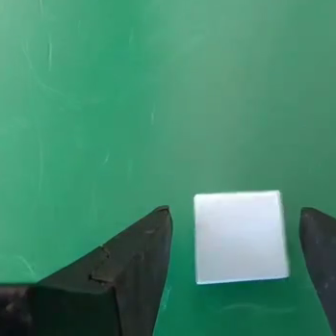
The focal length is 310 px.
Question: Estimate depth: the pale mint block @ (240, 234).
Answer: About 10.6 cm.

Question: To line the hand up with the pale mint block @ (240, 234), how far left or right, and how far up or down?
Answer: Right: 0.1 cm, down: 0.3 cm.

